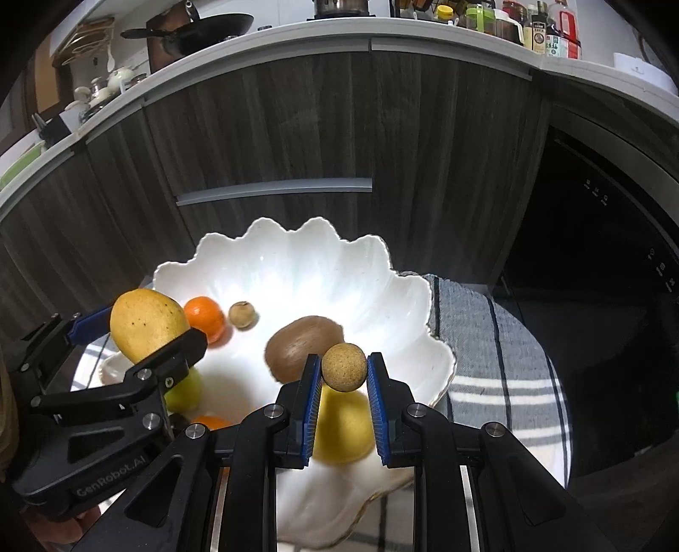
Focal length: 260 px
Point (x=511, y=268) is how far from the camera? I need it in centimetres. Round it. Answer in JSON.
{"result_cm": 63}

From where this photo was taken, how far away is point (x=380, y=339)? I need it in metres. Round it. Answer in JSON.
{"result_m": 0.21}

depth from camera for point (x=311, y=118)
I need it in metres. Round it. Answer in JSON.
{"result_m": 0.47}

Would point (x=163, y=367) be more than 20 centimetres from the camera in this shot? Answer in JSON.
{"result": false}

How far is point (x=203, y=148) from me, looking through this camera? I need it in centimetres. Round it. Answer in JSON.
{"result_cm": 53}

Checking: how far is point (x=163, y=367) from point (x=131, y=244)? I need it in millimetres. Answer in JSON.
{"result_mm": 1064}

